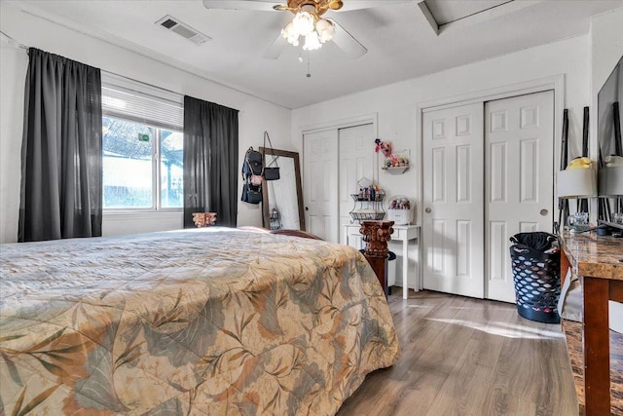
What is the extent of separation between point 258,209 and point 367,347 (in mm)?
2689

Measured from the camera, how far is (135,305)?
732mm

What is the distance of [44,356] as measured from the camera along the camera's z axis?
0.58 meters

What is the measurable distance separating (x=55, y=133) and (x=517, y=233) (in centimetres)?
388

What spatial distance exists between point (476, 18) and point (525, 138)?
3.88 ft

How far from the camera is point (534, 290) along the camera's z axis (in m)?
2.47

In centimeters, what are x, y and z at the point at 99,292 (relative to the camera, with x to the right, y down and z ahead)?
(-50, 20, 75)

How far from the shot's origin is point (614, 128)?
1.79m

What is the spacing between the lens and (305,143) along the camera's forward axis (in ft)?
14.7

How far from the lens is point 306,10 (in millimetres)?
1834

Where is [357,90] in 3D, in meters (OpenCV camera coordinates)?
(0.56, -1.42, 3.83)

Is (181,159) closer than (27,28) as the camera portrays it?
No

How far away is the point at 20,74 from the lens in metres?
2.25

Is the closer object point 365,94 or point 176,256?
point 176,256

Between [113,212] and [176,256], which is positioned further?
[113,212]

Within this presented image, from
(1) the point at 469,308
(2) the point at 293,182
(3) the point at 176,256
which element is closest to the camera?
(3) the point at 176,256

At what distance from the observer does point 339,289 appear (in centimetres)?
142

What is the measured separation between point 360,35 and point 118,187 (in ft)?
8.07

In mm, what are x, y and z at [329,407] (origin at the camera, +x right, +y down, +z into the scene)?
(72, 803, 1278)

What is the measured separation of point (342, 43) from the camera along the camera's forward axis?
221 centimetres

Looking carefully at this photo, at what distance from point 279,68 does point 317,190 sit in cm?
170

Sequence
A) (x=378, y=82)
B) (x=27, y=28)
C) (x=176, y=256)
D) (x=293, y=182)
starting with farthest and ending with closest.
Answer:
(x=293, y=182), (x=378, y=82), (x=27, y=28), (x=176, y=256)

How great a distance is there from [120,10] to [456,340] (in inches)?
129
